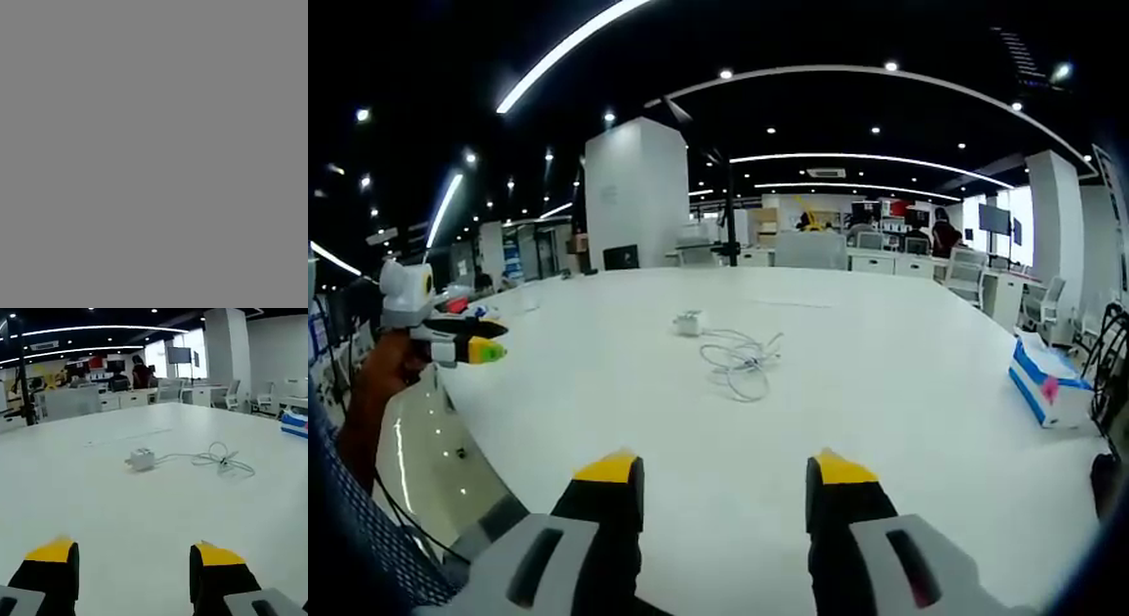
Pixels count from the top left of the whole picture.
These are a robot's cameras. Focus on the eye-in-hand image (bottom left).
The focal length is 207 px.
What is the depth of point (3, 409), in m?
2.190
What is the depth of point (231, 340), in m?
3.668
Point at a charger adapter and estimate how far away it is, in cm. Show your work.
Position in the image: (142, 460)
Endpoints: (126, 460), (154, 460)
Size in the image = 154 - 126 = 28 px
Physical size ≈ 5.6 cm
Depth = focal length · physical size / size in the image = 207 · 5.6 / 28 = 41.4 cm
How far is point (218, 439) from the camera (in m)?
0.550
